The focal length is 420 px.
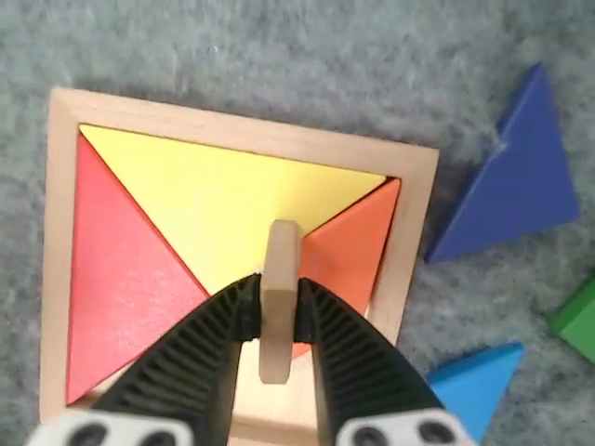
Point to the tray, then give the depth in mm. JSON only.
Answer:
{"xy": [417, 233], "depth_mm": 134}

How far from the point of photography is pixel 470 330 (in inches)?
5.90

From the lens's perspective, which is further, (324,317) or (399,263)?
(399,263)

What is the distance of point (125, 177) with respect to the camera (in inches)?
5.44

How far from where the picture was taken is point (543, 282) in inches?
5.68

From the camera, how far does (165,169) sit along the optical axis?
0.136 m

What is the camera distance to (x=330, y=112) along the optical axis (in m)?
0.138

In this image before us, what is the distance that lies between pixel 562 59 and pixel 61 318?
0.186 metres

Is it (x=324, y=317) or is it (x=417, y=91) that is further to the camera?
(x=417, y=91)

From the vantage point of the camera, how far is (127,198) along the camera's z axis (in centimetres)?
14.0

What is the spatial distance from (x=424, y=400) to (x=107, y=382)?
0.403 ft

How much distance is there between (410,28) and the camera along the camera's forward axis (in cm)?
13.2

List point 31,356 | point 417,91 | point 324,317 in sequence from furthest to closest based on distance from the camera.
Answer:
1. point 31,356
2. point 417,91
3. point 324,317

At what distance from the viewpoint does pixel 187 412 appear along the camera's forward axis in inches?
3.06

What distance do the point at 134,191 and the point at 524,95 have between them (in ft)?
0.405

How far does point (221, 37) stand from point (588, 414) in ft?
0.607

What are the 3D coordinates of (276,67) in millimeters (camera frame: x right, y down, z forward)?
(-5, -49, 137)

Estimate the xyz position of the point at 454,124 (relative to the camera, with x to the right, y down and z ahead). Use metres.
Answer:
(0.051, -0.030, 0.136)
